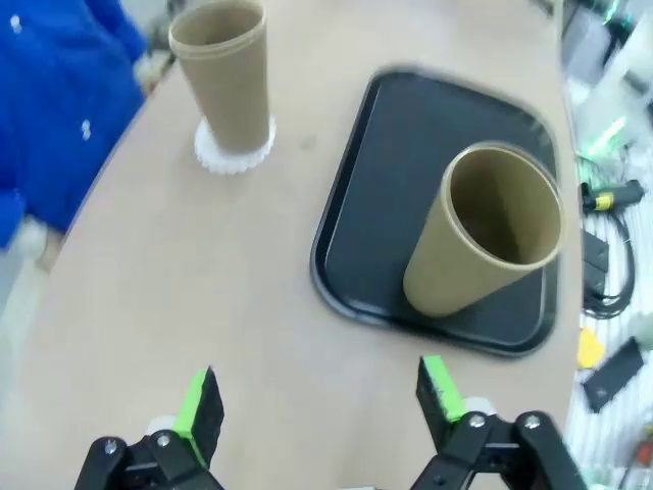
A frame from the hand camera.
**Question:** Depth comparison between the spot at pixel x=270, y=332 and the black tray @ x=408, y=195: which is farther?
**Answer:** The black tray @ x=408, y=195

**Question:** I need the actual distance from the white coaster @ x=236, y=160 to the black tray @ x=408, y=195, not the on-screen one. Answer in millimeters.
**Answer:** 194 mm

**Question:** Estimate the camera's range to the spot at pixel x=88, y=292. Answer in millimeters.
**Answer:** 332 mm

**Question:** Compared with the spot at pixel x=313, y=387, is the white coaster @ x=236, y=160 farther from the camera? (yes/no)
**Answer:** Yes

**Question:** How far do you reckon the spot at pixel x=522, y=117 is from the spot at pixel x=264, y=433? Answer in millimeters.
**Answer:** 510 mm

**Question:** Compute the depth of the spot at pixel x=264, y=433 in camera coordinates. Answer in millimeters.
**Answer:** 290 mm

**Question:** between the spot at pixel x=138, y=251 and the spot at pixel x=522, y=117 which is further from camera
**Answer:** The spot at pixel x=522, y=117

